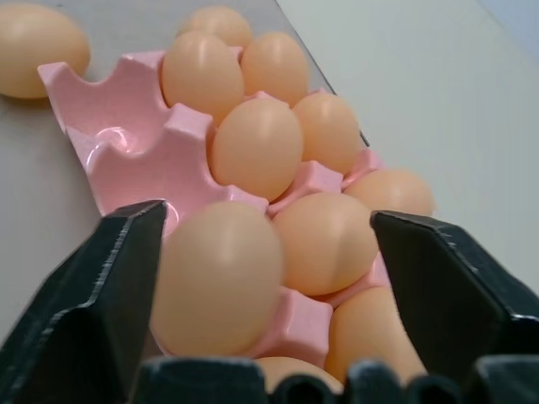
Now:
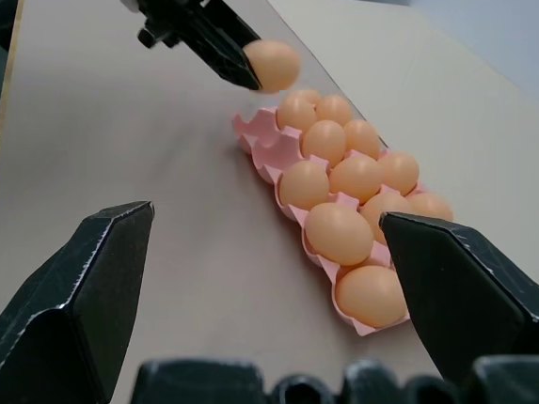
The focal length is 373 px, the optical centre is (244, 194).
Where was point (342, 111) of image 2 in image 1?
[293, 69]
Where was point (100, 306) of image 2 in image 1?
on the gripper
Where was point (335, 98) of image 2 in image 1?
[279, 39]
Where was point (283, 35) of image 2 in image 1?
out of view
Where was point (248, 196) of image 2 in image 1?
hidden
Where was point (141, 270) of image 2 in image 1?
on the gripper
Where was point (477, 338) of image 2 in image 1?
on the gripper
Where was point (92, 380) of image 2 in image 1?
on the gripper
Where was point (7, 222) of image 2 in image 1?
out of view
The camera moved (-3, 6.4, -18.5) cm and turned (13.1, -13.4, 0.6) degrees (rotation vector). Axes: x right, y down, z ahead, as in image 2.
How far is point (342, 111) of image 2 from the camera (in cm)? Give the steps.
Match in image 1: (293, 69)
Lens distortion: small
With the camera's turn undone = (293, 69) rotated by (-13.1, 13.4, -0.6) degrees = (381, 153)
Shift in y = 153 - 111 = 42 px
Pixels from centre = 153 - 194 = -41 px
Depth = (focal length * move down - pixels from centre * move ahead) / shift = (373 * 6.4 - (-41) * (-18.5)) / 42 = (2387.2 - 758.5) / 42 = 1628.7 / 42 = 38.8 cm
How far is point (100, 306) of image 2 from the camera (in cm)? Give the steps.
Match in image 1: it moves with the camera, so can't triangulate
Depth by eye ~ 6.5 cm
